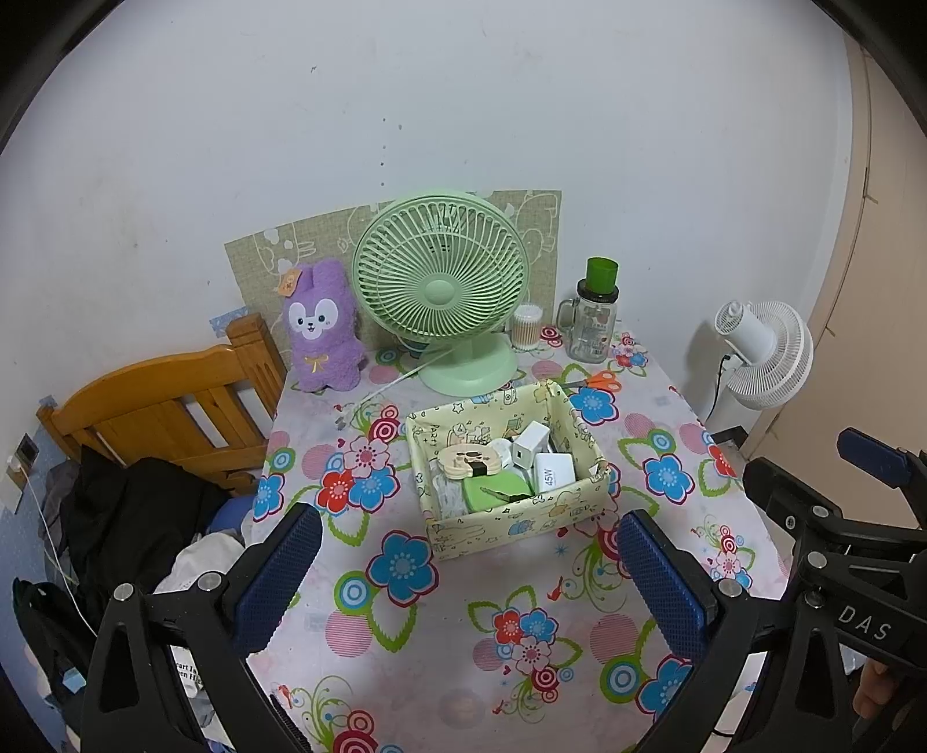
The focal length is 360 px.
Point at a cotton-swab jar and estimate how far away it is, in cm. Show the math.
Pixel: (526, 326)
Opposite edges: (524, 351), (527, 303)
Span in the image = √((527 - 524)² + (351 - 303)²) = 48 px
Real span ≈ 8.9 cm
Distance = focal length × real span / span in the image = 360 × 8.9 / 48 = 66.8 cm
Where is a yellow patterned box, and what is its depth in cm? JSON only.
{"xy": [515, 524], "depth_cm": 34.6}
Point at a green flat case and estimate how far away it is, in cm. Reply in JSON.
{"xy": [493, 490], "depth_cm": 39.6}
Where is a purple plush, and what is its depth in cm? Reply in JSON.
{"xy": [322, 324], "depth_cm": 52.9}
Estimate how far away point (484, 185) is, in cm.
50.2
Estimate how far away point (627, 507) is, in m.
0.410
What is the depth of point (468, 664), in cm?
29.4
